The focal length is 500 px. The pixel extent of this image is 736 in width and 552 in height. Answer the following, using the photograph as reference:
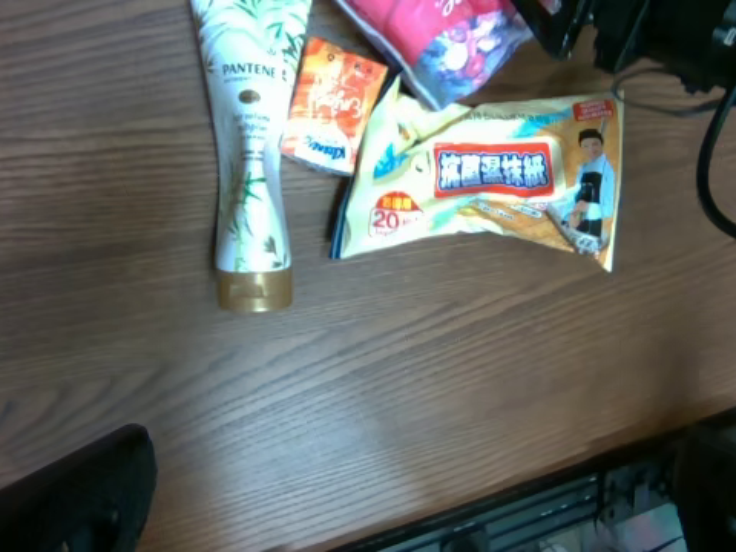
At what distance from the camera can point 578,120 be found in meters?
0.36

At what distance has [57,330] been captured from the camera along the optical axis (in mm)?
341

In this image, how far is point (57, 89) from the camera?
308 mm

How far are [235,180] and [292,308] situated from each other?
4.34 inches

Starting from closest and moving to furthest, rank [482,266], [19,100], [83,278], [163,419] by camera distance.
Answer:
[19,100] → [83,278] → [163,419] → [482,266]

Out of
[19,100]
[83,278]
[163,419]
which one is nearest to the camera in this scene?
[19,100]

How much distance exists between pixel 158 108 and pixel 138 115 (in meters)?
0.01

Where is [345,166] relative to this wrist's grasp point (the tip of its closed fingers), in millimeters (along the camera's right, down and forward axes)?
(-21, -107, 238)

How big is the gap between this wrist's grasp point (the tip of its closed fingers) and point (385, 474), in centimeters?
37.0

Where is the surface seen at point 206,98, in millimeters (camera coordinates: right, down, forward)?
(-103, -114, 329)

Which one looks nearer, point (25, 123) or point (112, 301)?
point (25, 123)

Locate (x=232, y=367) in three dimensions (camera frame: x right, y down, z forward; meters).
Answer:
(-0.100, 0.068, 0.378)

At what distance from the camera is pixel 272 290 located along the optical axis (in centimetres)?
31.9

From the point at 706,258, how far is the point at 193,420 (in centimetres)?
49.3

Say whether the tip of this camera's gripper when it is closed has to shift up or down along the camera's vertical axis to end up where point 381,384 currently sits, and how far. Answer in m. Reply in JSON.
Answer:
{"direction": "down", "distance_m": 0.056}

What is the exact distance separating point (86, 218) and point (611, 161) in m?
0.35

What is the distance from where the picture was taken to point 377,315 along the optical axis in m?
0.40

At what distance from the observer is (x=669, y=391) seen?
504 mm

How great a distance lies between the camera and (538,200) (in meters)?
0.34

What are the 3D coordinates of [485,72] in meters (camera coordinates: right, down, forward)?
(0.072, -0.125, 0.301)

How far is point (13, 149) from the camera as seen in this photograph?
0.31 meters

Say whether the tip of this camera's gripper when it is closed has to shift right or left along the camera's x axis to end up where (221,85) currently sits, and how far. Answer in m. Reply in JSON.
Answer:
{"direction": "left", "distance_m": 0.091}

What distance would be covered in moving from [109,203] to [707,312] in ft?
1.80

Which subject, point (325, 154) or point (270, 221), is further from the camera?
point (325, 154)

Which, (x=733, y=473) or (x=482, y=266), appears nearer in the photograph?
(x=733, y=473)

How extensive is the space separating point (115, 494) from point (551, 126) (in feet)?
1.16

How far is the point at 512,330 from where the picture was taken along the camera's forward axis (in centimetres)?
43.3
